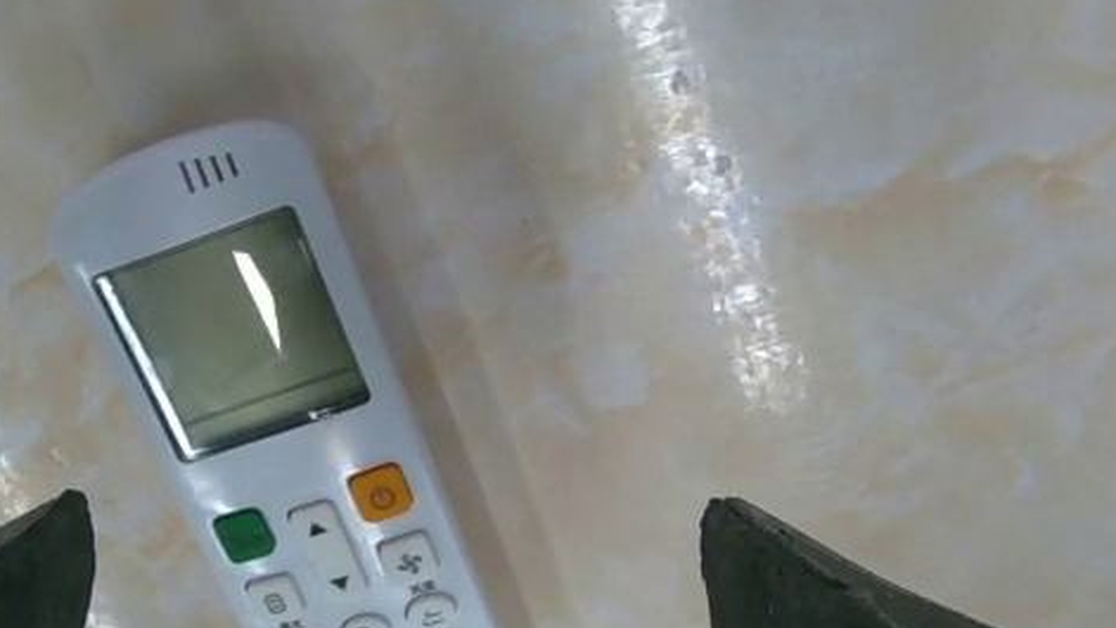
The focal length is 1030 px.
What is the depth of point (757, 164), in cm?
18.2
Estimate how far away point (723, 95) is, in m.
0.178
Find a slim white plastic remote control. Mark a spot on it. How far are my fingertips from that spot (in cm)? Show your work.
Where the fingertips would meet: at (395, 516), depth ~ 14.9 cm
Slim white plastic remote control: at (202, 250), depth ~ 16.7 cm
Forward = object depth - fingertip depth = 16.7 - 14.9 = 1.8 cm
Right of the fingertips ~ -3.2 cm
Down from the fingertips ~ -4.1 cm
Total distance = sqrt(forward**2 + right**2 + down**2) = sqrt(1.8**2 + (-3.2)**2 + (-4.1)**2) = 5.5 cm
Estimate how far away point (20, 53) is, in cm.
17.5
